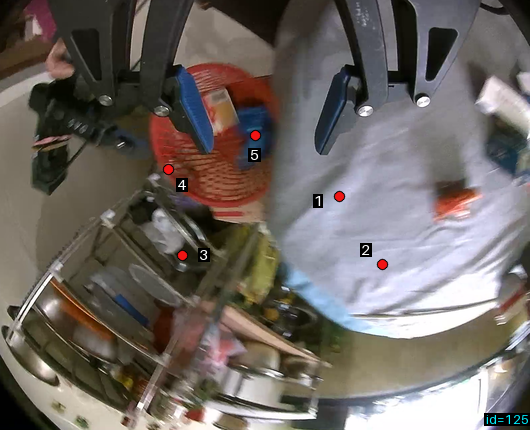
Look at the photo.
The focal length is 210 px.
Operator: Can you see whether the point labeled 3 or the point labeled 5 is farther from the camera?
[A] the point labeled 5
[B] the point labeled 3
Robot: [B] the point labeled 3
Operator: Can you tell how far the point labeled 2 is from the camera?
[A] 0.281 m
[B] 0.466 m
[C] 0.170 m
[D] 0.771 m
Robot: [A] 0.281 m
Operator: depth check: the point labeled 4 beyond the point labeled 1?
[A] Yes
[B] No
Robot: [A] Yes
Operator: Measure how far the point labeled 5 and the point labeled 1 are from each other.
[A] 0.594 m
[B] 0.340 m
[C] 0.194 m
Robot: [C] 0.194 m
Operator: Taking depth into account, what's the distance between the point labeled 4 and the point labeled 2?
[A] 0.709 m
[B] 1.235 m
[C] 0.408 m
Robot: [C] 0.408 m
